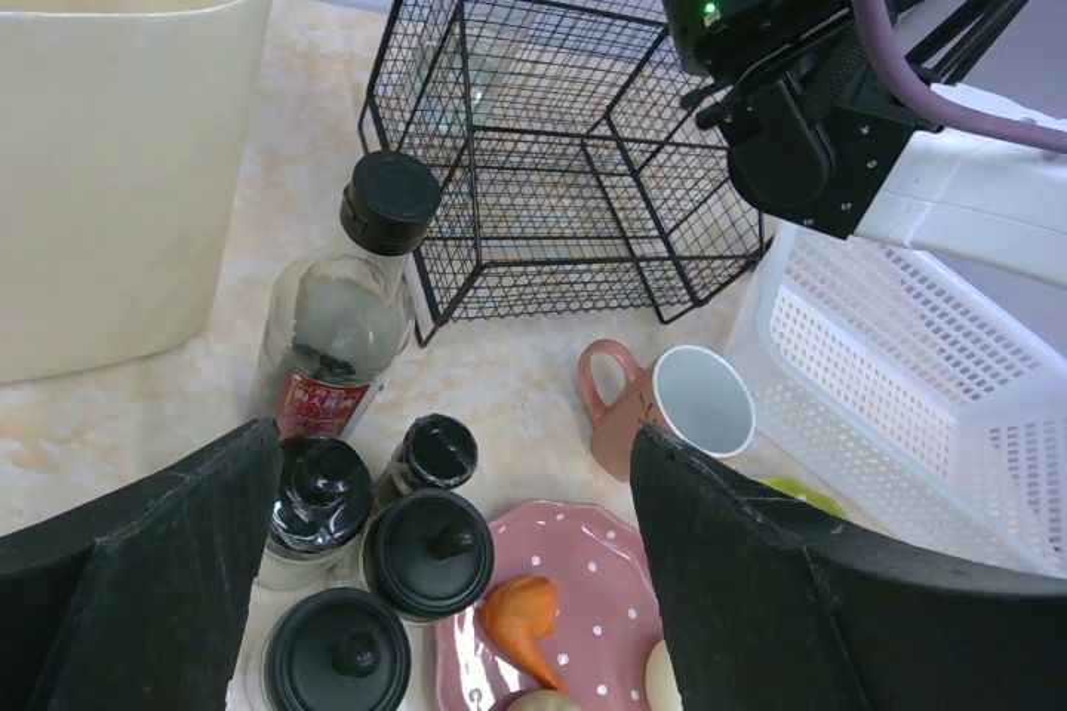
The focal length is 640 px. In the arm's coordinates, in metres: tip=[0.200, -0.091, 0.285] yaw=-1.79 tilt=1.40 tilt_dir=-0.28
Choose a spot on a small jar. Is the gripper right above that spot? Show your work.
Small jar: at (322, 507)
Spot straight below the gripper: (289, 609)
Gap right in the image ≈ -0.004 m
Gap up in the image ≈ 0.028 m
Image right, in the arm's axes = (cos(yaw), sin(yaw)) = (cos(-1.79), sin(-1.79)) = (-0.217, -0.976)
Image up, in the arm's axes = (-sin(yaw), cos(yaw)) = (0.976, -0.217)
Move = gap right · image right + gap up · image up = -0.004 · (-0.217, -0.976) + 0.028 · (0.976, -0.217) = (0.028, -0.002) m
Goal = tip + move = (0.200, -0.091) + (0.028, -0.002) = (0.228, -0.093) m
Distance to move = √(0.028² + (-0.002)²) = 0.028 m
Lined up (within 0.02 m)? 0.028 ≥ 0.02, so no
